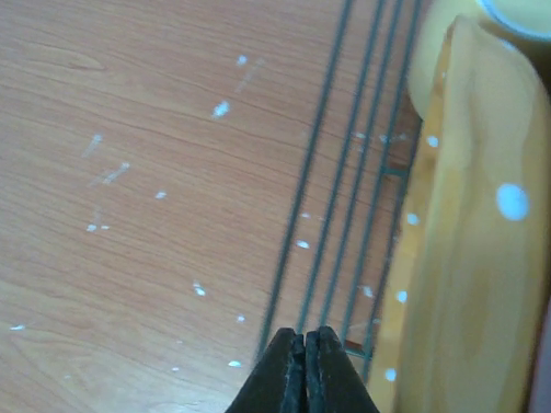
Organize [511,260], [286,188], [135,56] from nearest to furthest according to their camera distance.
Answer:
[511,260] < [286,188] < [135,56]

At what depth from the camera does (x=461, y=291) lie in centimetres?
9.8

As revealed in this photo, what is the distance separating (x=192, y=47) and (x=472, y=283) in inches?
10.71

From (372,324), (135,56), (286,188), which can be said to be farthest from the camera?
(135,56)

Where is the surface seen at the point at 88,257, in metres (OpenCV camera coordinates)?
(-0.127, 0.035, 0.300)

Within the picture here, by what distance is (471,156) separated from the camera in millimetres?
105

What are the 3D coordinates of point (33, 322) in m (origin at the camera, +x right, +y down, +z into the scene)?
(-0.164, 0.079, 0.300)

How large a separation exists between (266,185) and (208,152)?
0.156ft

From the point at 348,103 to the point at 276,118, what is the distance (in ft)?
0.16

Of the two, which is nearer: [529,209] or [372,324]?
[529,209]

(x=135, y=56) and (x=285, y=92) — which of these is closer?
(x=285, y=92)

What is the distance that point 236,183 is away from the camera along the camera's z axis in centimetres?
28.6

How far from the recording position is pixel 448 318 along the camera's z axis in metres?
0.10

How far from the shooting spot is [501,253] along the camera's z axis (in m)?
0.10

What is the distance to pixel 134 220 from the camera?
297 mm

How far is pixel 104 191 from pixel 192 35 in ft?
0.42

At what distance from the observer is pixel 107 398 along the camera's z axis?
280mm

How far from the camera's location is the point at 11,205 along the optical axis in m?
0.32

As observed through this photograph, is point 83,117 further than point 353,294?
Yes

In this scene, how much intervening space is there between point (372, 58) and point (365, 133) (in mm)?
52

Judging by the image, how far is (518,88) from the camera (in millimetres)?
112

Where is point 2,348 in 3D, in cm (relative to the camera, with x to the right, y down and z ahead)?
(-18.5, 9.6, 30.2)
